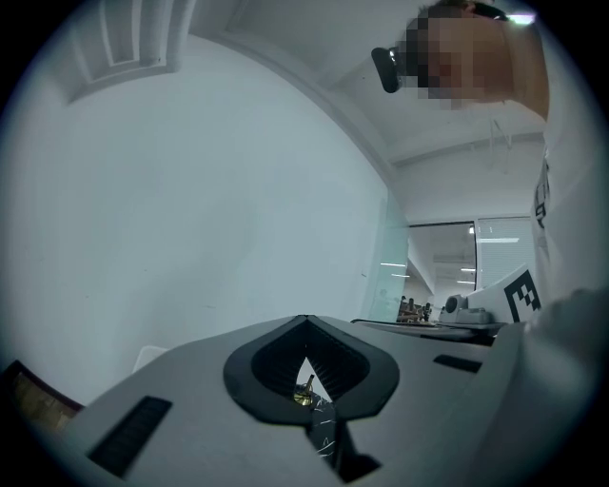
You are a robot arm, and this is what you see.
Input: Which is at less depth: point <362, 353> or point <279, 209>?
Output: point <362, 353>
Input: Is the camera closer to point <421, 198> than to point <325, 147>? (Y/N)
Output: N
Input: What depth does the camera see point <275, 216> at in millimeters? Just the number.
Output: 697
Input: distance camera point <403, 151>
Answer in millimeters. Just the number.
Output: 1712
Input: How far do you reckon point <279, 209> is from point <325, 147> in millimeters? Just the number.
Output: 638
